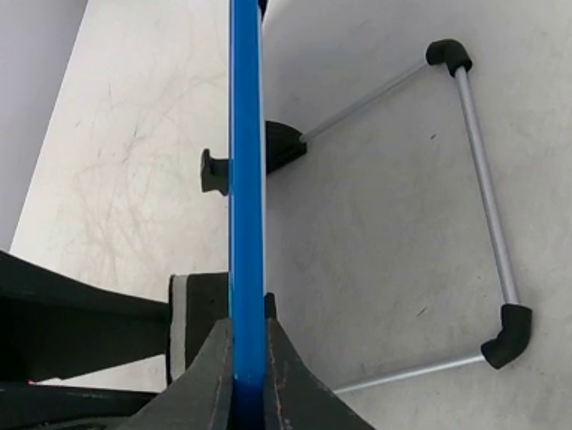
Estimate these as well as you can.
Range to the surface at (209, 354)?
The depth is 11.7 cm.

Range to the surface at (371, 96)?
The depth is 32.1 cm.

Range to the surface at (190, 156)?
The depth is 44.7 cm.

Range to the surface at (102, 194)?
The depth is 54.7 cm.

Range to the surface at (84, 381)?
The depth is 45.8 cm.

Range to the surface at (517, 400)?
The depth is 21.4 cm.

